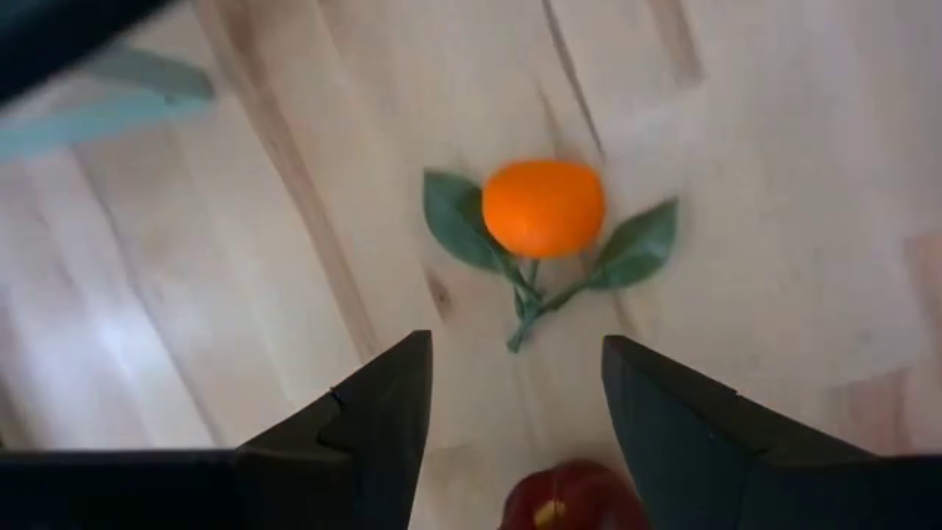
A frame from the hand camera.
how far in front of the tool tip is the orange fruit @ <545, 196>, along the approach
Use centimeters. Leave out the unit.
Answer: 5.9
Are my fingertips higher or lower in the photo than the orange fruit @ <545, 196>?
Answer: lower
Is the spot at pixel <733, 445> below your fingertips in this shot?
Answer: yes
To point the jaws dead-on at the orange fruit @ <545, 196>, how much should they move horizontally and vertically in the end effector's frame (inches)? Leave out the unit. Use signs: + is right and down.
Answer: (0.5, -1.0)
